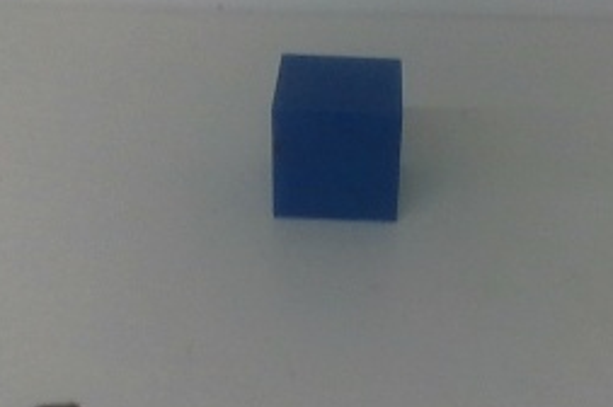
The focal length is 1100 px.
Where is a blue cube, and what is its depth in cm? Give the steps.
Pixel: (337, 107)
Edge pixels: (336, 56), (336, 216)
Size in the image = 216 - 56 = 160 px
Physical size ≈ 6.6 cm
Distance = focal length · physical size / size in the image = 1100 · 6.6 / 160 = 45.4 cm
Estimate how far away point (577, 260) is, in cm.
42.8
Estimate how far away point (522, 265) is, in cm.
42.4
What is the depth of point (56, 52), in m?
0.571
